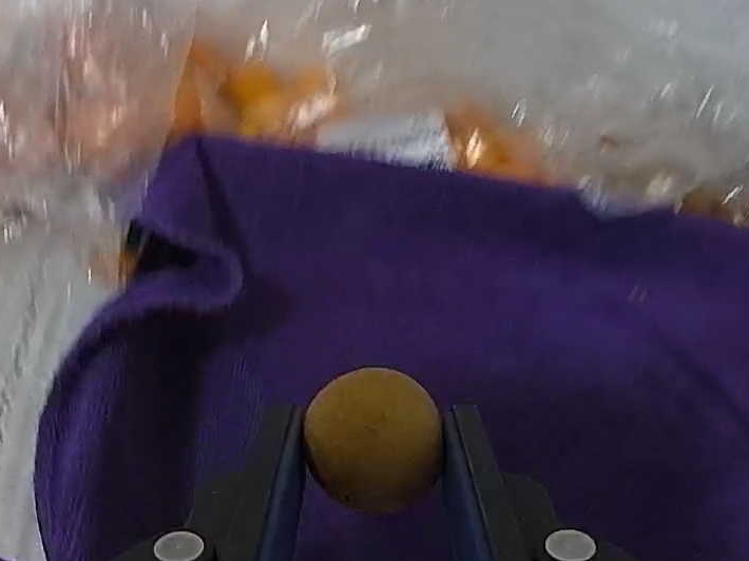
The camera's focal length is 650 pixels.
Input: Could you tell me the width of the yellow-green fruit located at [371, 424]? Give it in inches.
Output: Roughly 0.9 in.
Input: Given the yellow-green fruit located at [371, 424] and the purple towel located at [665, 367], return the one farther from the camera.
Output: the purple towel
